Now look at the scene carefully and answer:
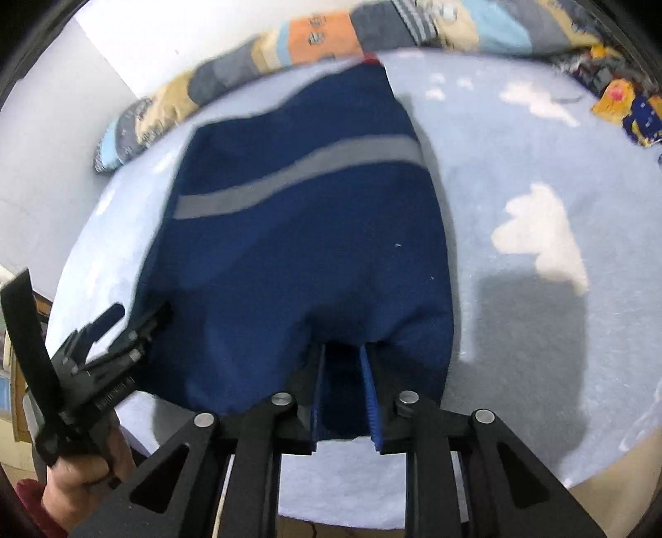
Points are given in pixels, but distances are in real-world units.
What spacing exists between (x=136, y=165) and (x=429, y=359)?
32.90 inches

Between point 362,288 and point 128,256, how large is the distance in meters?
0.36

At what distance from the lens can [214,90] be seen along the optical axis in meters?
0.46

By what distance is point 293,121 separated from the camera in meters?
0.17

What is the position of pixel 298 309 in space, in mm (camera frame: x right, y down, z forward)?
(-18, 15, 121)

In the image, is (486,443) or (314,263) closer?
(486,443)

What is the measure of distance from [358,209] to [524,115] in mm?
276

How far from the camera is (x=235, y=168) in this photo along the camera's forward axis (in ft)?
0.57

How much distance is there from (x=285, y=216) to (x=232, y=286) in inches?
2.01

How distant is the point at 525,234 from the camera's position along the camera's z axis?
14.3 cm

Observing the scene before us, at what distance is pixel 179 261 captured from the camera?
6.01 inches

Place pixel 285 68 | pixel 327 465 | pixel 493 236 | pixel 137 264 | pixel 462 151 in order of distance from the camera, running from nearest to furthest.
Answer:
1. pixel 327 465
2. pixel 493 236
3. pixel 462 151
4. pixel 137 264
5. pixel 285 68

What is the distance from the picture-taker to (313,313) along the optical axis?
0.391ft

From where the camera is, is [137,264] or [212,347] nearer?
[212,347]

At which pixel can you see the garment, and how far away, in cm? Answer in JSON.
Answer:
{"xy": [290, 248], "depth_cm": 13.5}

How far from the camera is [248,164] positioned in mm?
171

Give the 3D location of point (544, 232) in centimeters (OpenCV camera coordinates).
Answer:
(15.5, -3.4, 13.9)

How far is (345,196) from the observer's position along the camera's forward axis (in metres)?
0.14
